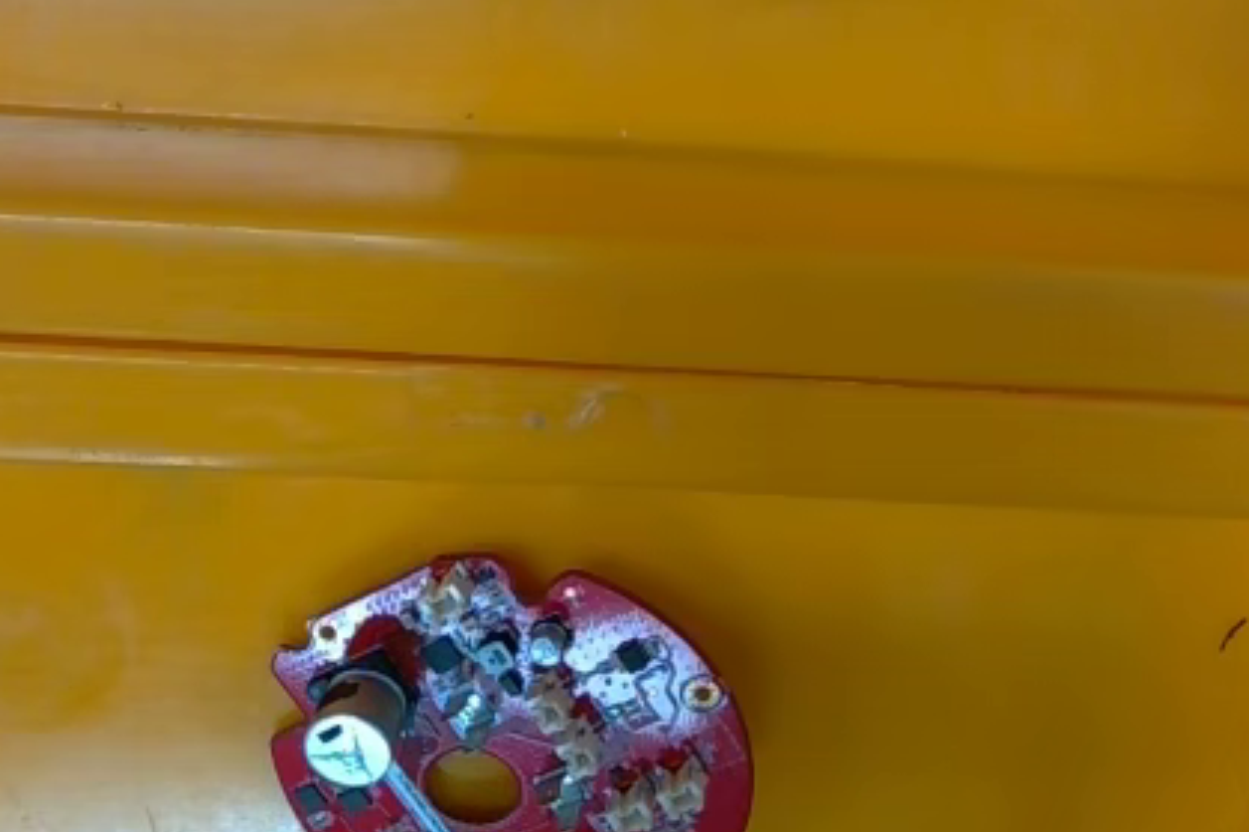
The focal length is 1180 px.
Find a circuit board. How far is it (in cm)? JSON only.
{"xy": [615, 738], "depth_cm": 21.6}
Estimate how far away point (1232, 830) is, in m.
0.246
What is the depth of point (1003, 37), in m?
0.189
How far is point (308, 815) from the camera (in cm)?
23.2
